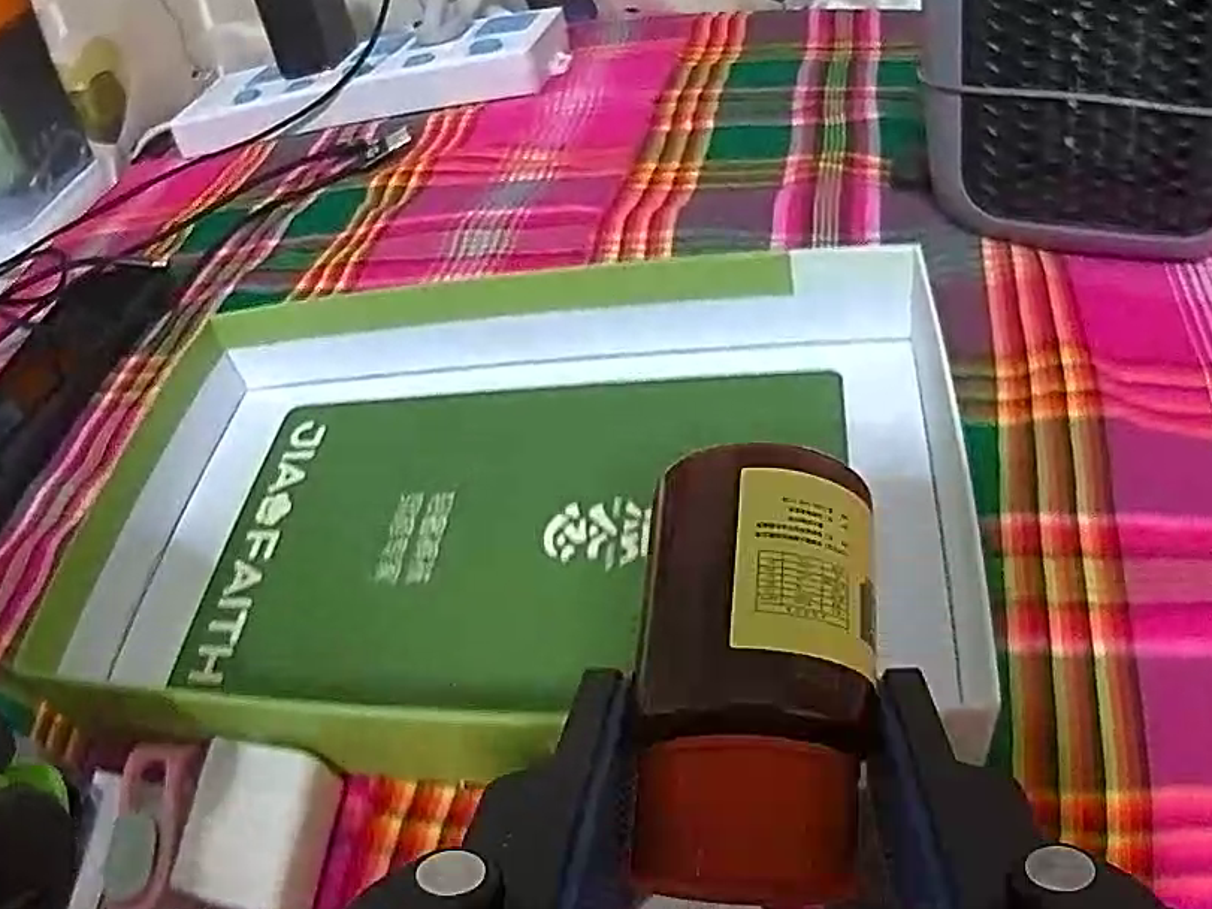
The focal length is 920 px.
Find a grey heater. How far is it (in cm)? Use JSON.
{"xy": [1102, 18], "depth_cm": 24.0}
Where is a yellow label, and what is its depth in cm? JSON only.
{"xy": [803, 550], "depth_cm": 11.2}
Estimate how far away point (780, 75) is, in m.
0.435
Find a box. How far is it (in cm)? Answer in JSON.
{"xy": [114, 619], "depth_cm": 22.3}
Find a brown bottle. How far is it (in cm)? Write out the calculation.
Pixel: (752, 686)
Opposite edges: (635, 675), (873, 675)
Span in pixels = 873 − 635 = 238 px
Physical span ≈ 2.8 cm
Distance = focal length × physical span ÷ span in pixels = 920 × 2.8 ÷ 238 = 10.8 cm
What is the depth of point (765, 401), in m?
0.267
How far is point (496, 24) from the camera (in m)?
0.477
